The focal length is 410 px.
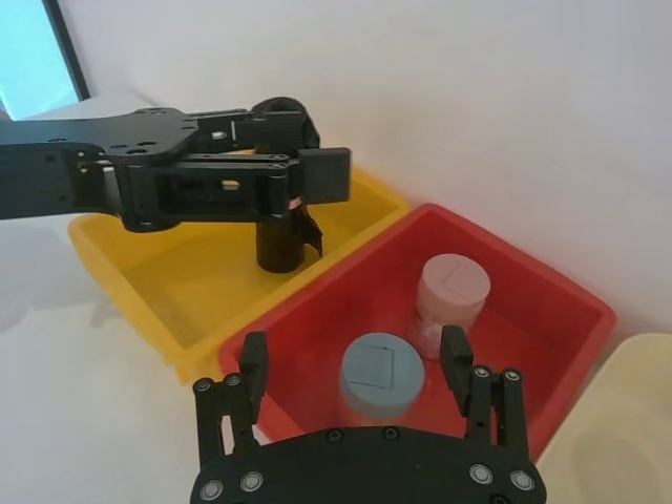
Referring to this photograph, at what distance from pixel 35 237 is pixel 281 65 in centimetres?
30.2

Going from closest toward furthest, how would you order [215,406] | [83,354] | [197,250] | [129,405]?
1. [215,406]
2. [129,405]
3. [83,354]
4. [197,250]

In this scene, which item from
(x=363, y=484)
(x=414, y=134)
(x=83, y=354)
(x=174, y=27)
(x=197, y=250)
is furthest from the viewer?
(x=174, y=27)

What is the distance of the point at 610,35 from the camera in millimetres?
247

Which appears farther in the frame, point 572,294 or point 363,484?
point 572,294

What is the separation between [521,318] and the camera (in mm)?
362

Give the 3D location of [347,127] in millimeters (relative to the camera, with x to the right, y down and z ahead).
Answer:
(9, -128, 422)

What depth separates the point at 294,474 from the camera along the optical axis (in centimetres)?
10.0

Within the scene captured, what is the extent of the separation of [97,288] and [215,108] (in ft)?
0.929

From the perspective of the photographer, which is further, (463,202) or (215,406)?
(463,202)

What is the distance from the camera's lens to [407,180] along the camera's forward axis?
0.404m

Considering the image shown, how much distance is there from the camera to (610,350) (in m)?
0.338

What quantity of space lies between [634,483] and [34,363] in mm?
455

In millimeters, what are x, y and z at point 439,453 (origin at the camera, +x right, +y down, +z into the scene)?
(26, 51, 104)

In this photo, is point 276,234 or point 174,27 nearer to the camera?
point 276,234

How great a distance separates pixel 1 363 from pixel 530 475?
1.245 feet

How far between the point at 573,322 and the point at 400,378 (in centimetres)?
17.4

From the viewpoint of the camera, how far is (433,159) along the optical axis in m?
0.376

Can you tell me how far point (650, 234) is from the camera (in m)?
0.289

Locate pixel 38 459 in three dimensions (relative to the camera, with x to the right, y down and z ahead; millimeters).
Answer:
(-203, 141, 277)

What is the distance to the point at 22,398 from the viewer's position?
0.990ft

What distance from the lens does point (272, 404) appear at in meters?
0.239

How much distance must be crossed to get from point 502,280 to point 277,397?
0.699ft
